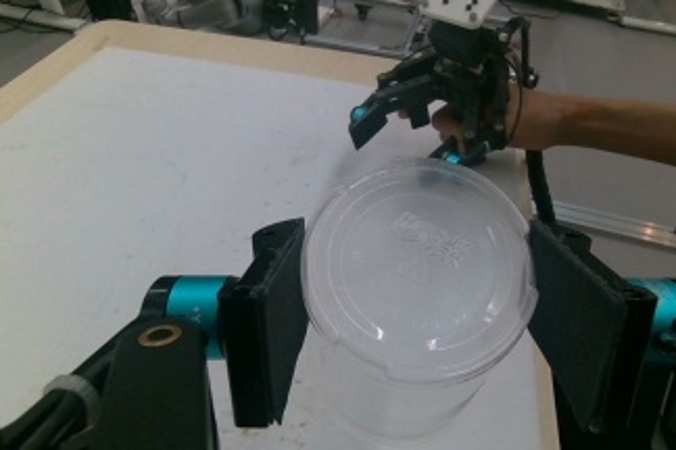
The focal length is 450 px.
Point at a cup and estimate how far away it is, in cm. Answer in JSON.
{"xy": [418, 251], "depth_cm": 10.6}
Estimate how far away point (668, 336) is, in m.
0.078
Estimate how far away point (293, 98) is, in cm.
51.2
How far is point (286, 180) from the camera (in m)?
0.420
